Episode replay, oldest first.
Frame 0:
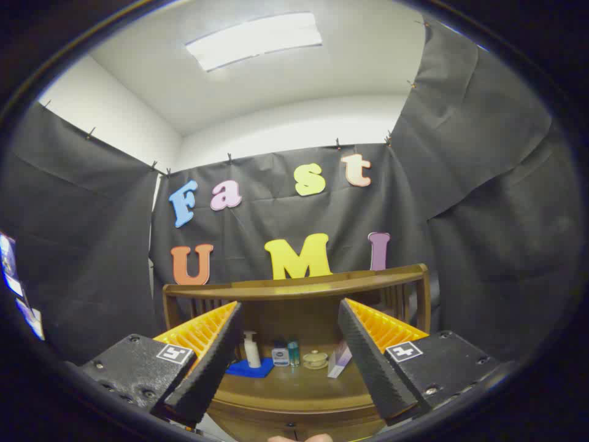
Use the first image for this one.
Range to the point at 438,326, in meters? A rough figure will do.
0.70 meters
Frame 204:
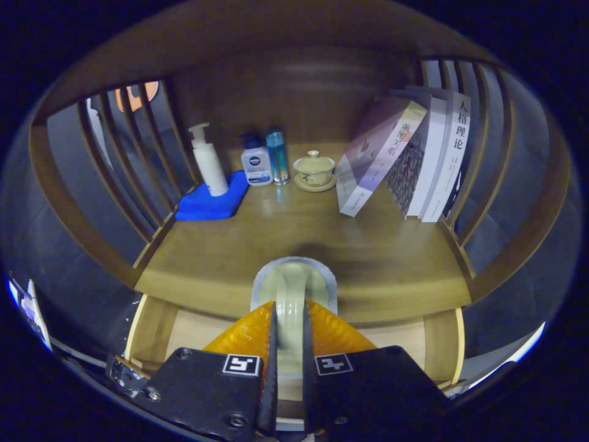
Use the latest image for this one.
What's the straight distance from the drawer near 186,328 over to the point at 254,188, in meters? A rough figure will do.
0.38 meters
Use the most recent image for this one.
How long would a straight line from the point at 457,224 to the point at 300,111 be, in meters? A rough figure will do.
0.37 meters
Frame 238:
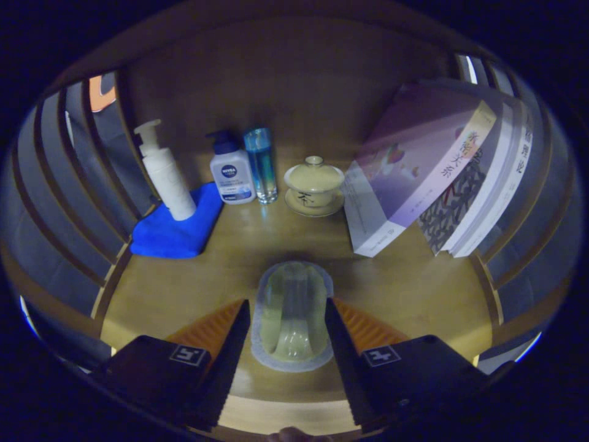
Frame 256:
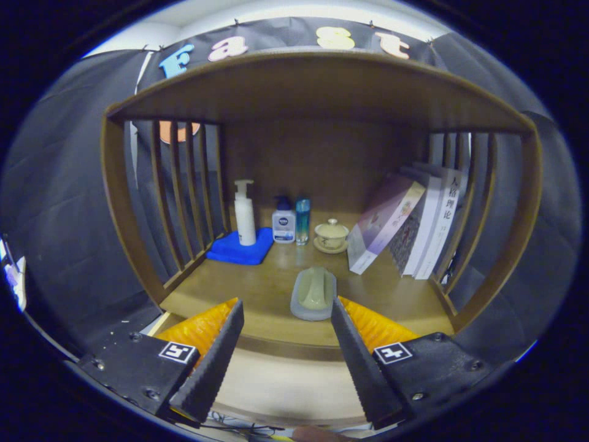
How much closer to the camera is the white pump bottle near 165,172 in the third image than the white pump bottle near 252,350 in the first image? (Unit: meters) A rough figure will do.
0.30 meters
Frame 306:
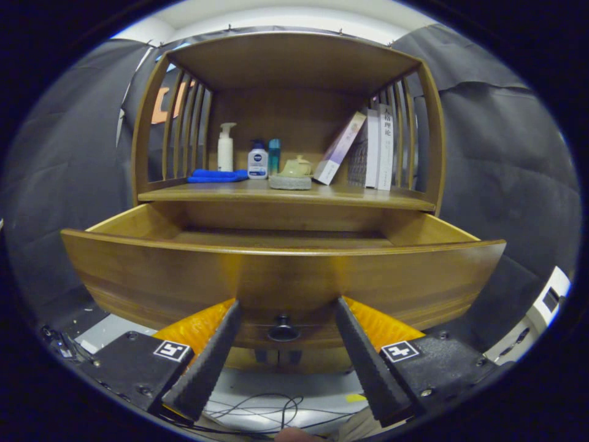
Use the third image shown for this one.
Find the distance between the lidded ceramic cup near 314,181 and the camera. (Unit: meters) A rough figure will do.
0.25 meters
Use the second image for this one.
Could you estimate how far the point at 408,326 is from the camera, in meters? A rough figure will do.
0.27 meters
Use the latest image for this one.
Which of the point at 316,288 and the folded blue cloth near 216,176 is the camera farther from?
the folded blue cloth near 216,176
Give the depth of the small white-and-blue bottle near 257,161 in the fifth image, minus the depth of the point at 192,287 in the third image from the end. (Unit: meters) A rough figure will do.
0.36 meters
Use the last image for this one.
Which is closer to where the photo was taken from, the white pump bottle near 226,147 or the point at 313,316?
the point at 313,316
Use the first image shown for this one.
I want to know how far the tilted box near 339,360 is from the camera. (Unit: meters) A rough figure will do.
0.44 meters
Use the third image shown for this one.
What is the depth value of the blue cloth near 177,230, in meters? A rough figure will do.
0.25 meters
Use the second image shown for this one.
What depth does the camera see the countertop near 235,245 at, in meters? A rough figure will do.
0.30 meters
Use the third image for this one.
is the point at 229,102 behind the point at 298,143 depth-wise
no
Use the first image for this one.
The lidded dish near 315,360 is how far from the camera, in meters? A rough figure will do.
0.50 meters
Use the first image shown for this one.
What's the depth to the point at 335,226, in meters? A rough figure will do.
1.09 meters
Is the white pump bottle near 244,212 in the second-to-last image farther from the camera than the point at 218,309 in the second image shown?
yes
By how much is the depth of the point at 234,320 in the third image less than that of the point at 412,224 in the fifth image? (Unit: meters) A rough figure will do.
0.23 meters
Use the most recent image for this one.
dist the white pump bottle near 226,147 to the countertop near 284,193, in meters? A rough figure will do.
0.33 meters
